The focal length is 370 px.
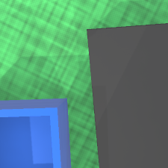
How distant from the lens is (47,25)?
400mm

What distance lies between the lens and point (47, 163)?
1.350ft

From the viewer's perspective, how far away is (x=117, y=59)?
0.36m

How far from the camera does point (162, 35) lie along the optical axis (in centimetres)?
35.2

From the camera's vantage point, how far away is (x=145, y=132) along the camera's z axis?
14.27 inches

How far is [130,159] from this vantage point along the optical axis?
0.37 meters

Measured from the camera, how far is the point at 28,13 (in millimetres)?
401

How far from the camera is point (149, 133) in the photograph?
14.25 inches
